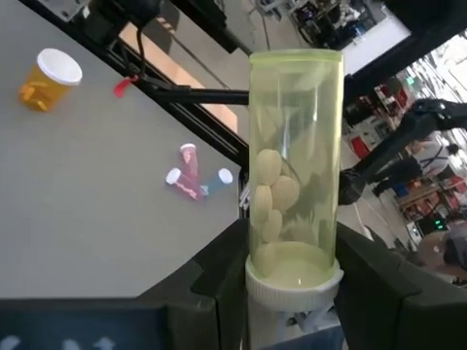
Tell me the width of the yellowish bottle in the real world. about 0.022 metres
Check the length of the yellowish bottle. about 0.064 metres
